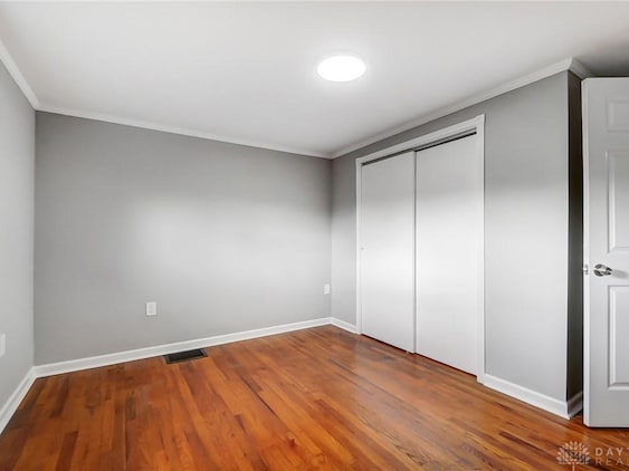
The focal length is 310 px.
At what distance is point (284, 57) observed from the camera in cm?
195

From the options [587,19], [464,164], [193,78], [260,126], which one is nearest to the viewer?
[587,19]

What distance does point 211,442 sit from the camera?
178cm

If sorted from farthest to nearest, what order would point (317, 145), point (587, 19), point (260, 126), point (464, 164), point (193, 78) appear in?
point (317, 145)
point (260, 126)
point (464, 164)
point (193, 78)
point (587, 19)

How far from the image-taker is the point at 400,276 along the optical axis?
3242mm

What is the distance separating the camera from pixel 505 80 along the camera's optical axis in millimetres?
2194

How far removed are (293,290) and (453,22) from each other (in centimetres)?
308

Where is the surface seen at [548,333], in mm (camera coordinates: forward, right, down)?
(2039, 1548, 646)

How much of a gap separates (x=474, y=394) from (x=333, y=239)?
2.41 m

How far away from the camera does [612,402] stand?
6.01 feet

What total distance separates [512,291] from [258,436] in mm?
1948

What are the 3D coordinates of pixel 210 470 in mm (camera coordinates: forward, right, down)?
(1561, -508, 1155)

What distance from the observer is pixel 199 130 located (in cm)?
327

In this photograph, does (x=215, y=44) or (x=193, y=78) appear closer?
(x=215, y=44)

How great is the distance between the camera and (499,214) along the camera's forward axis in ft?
7.55

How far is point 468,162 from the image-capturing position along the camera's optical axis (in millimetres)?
2601

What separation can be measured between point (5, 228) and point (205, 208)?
5.16ft

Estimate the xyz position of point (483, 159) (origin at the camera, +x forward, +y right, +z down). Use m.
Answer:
(2.41, 1.32, -0.60)

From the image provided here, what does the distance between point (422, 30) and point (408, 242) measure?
1.91 meters

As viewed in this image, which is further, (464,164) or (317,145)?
(317,145)

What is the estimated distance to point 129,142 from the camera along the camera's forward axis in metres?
3.02

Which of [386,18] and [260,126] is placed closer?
[386,18]

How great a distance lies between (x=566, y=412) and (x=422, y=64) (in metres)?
2.39
